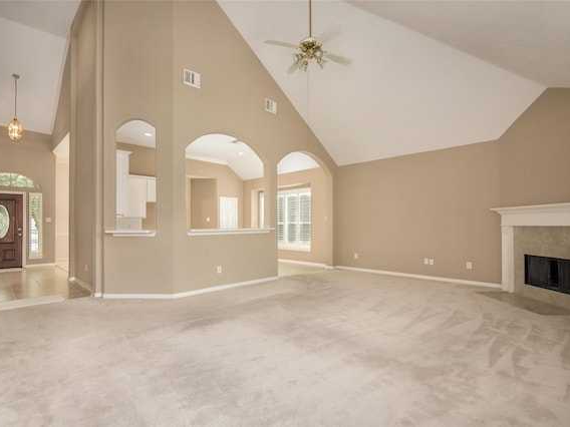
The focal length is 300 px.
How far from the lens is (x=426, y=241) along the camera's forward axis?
6279 mm

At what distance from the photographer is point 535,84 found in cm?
467

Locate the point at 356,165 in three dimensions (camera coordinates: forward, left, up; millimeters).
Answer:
(7483, -1752, 1170)

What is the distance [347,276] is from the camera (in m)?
6.58

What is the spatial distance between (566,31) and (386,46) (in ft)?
7.51

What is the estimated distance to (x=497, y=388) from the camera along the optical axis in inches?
84.2

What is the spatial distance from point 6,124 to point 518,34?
1051 centimetres

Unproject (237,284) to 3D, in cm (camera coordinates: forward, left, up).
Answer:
(541, 86, -127)

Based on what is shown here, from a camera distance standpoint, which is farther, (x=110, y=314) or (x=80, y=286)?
(x=80, y=286)

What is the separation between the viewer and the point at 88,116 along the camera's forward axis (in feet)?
16.5

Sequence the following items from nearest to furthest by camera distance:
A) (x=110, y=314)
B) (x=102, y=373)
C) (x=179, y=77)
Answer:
(x=102, y=373) < (x=110, y=314) < (x=179, y=77)

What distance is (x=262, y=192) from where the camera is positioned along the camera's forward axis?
1013cm

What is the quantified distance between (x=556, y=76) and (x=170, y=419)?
5.71 m

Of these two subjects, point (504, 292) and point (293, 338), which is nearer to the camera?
point (293, 338)

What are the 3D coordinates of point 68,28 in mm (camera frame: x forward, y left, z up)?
(6012, 4414, 3775)

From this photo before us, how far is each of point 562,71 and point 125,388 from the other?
5732mm

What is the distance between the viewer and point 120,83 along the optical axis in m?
4.58

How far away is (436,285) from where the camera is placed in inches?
222

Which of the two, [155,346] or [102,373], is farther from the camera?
[155,346]

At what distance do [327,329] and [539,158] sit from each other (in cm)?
446

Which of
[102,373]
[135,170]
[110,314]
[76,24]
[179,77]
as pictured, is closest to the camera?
[102,373]

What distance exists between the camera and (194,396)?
6.50 feet

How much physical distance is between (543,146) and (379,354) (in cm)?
452
